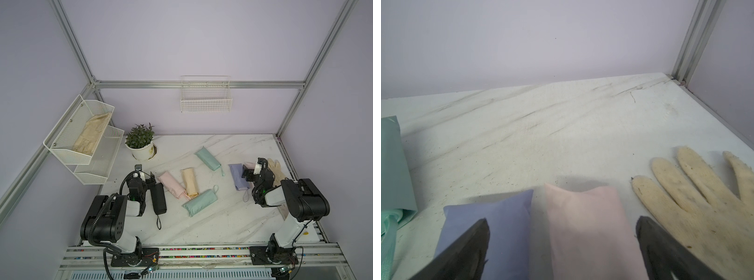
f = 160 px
**What's the straight-line gap from fingertip to the cream glove @ (704, 194)? Round it.**
16 cm

